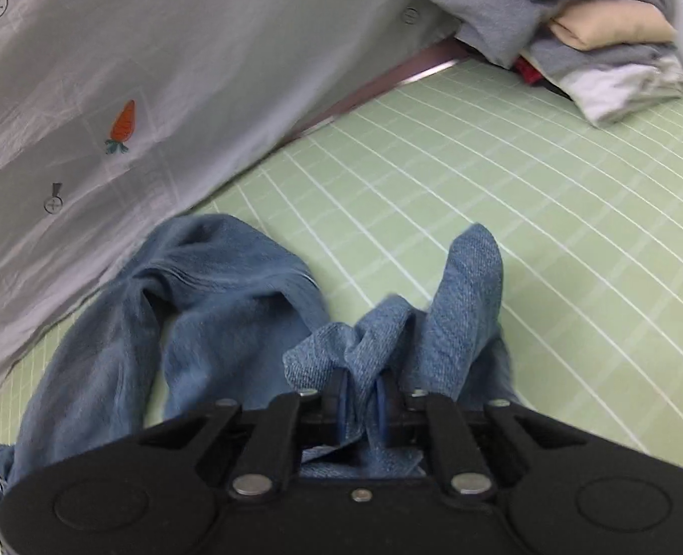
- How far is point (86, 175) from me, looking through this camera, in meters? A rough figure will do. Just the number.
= 0.37
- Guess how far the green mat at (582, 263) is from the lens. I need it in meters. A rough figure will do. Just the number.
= 0.25
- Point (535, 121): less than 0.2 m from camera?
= No
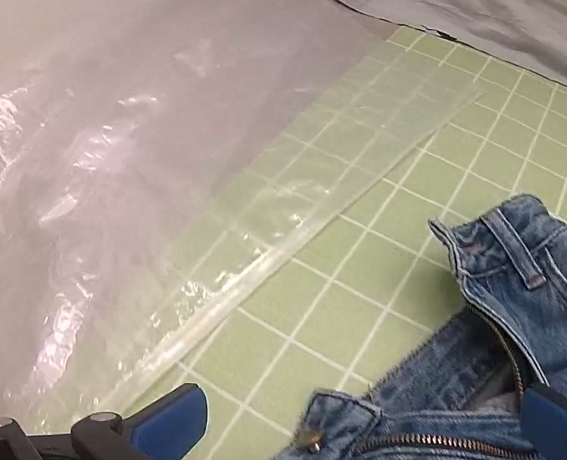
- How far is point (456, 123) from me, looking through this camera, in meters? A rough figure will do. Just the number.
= 0.38
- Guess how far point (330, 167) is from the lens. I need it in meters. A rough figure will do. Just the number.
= 0.35
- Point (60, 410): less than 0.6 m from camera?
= Yes
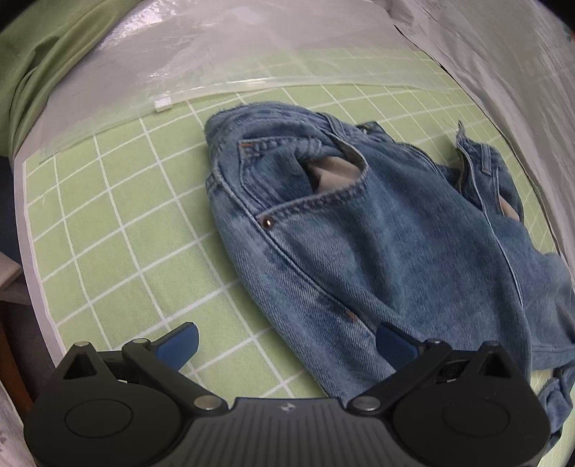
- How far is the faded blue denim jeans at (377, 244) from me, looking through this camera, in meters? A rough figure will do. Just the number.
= 0.18
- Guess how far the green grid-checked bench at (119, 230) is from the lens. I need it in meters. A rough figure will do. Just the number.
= 0.17
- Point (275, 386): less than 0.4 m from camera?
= Yes
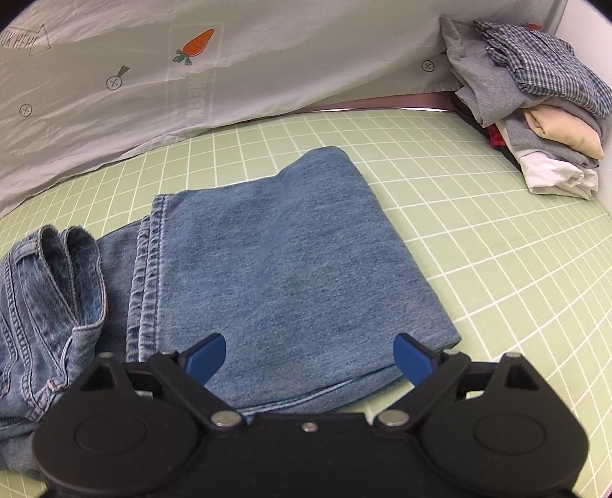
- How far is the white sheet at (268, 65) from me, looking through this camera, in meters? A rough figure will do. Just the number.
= 0.35
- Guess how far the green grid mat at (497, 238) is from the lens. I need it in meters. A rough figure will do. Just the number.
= 0.28
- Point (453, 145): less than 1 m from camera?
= Yes
